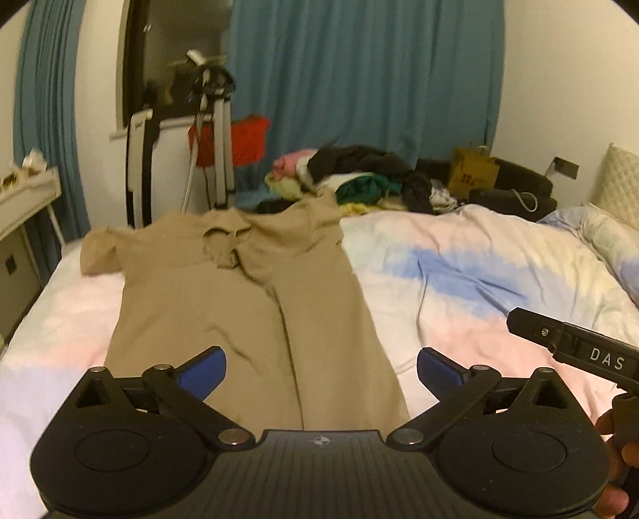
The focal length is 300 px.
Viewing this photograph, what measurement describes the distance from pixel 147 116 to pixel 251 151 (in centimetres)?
45.1

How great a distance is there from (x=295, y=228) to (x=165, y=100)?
1449 mm

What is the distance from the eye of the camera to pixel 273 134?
1.404m

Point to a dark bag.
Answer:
[511, 187]

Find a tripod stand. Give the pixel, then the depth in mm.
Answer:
(215, 132), 887 mm

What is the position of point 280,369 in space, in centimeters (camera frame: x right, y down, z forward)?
(-4.1, 9.1, 28.5)

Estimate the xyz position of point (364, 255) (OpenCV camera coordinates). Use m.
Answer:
(0.077, -0.040, 0.539)

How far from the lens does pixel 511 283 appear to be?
0.502 meters

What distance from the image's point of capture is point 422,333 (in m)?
0.380

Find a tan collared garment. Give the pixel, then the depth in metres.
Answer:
(224,295), 0.371 metres

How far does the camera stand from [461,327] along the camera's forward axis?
39.3 cm

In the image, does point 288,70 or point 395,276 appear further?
point 288,70

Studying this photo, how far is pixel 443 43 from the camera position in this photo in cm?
126.6

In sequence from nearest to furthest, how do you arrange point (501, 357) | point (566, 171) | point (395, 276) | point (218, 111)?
point (501, 357), point (395, 276), point (218, 111), point (566, 171)

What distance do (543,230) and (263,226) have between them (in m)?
0.795

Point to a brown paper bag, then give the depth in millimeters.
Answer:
(473,171), 1490 millimeters

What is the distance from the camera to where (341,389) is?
0.898 ft

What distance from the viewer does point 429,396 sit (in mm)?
291

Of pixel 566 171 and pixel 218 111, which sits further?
pixel 566 171

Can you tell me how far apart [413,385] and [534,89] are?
1989 mm

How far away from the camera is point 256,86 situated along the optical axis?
1231mm
